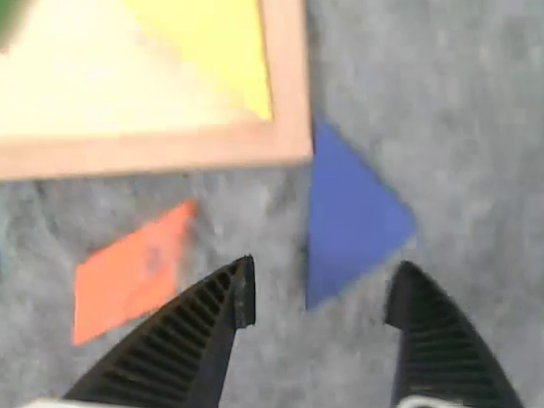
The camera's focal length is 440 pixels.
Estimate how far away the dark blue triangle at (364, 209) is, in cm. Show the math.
Actual size ≈ 3.3 cm
Edges: (309, 207), (410, 212)
Size in the image = √((410 - 309)² + (212 - 207)²) = 101 px
Depth = focal length × actual size / size in the image = 440 × 3.3 / 101 = 14.4 cm
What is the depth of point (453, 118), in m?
0.131
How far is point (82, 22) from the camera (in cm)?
11.9
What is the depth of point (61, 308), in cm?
16.6
